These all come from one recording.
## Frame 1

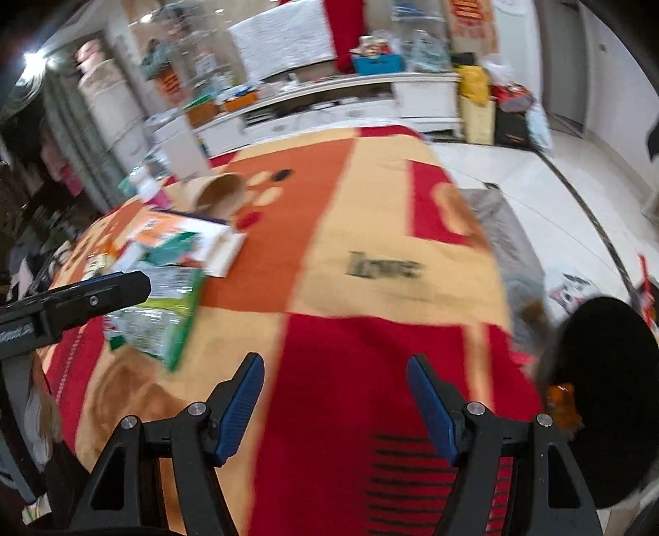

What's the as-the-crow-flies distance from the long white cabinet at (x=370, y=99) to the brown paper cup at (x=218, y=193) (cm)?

160.8 cm

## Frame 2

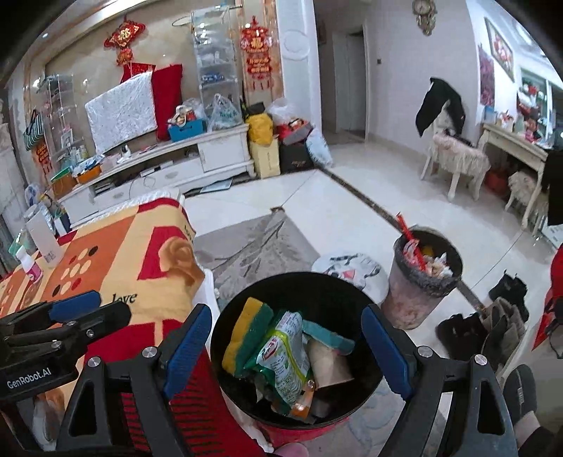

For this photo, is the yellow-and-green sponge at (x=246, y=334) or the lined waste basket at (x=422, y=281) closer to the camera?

the yellow-and-green sponge

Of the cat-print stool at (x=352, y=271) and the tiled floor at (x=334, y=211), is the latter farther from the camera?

yes

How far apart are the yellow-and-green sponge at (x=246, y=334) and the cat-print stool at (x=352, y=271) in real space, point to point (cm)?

54.8 cm

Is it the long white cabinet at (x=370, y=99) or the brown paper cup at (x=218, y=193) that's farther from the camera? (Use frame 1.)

the long white cabinet

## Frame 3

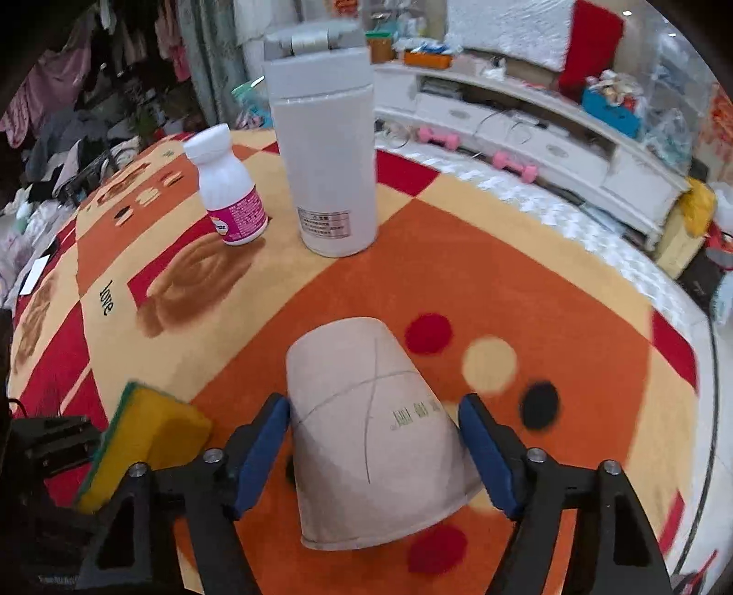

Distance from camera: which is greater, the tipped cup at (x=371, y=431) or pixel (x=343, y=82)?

pixel (x=343, y=82)

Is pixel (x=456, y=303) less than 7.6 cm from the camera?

no

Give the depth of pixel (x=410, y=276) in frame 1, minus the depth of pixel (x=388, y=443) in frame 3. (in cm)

10.0 cm

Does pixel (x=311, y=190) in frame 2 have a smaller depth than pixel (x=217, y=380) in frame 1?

no

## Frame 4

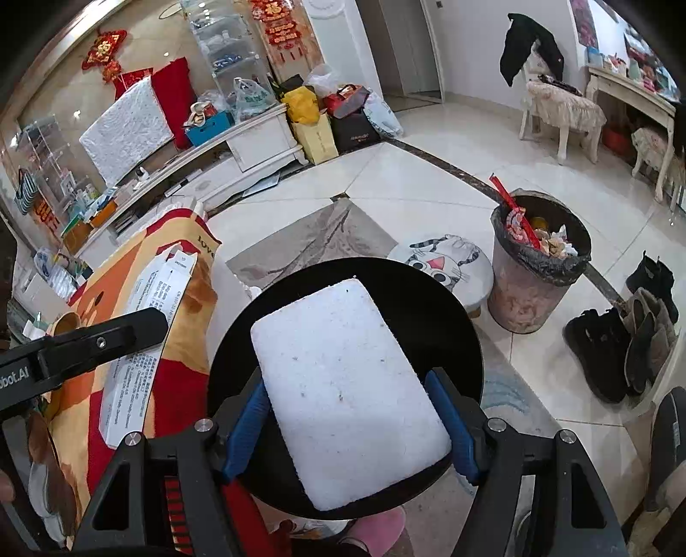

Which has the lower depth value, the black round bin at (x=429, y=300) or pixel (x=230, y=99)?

the black round bin at (x=429, y=300)

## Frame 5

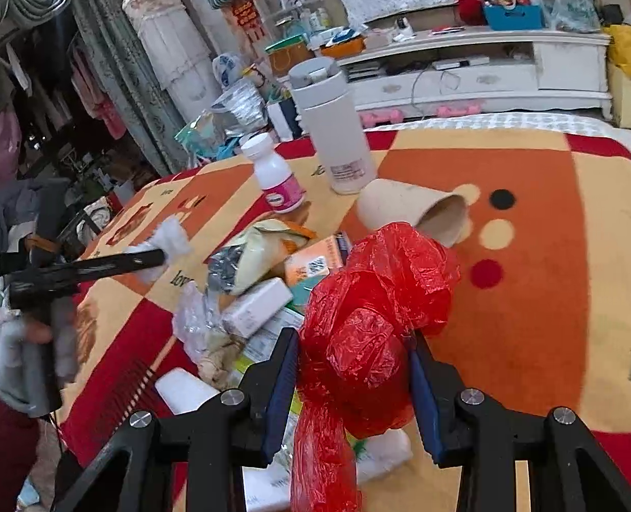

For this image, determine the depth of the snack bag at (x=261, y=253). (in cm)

24.0 cm

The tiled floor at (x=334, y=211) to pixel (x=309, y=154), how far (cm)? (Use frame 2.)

83.7 cm

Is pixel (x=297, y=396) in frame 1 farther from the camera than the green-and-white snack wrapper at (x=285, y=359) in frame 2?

no

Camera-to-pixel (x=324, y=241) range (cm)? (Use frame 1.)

22.6 cm

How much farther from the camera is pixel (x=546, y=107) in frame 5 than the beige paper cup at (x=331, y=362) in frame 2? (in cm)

90.4 cm

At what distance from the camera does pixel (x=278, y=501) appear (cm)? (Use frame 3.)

11.4 cm

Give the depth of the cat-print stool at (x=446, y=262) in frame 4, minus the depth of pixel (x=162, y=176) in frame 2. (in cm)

-97.7 cm

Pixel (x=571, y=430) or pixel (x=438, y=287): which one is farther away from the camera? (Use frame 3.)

pixel (x=438, y=287)

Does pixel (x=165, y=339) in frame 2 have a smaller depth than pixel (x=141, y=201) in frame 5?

yes

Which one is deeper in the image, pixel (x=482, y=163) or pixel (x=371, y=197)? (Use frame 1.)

pixel (x=482, y=163)

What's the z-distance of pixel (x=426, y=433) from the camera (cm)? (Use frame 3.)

8.9 cm

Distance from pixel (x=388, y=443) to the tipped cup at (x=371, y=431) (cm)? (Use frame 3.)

0.7 cm

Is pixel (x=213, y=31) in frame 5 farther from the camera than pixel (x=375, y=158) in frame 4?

yes

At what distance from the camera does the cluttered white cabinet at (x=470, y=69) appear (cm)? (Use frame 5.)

129.6 cm

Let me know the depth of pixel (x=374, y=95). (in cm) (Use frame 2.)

245.4 cm

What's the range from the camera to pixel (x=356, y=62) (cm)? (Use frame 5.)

165.0 cm

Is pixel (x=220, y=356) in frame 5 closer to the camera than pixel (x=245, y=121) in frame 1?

yes

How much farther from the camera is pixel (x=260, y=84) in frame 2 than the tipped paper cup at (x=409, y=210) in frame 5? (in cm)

137.6 cm

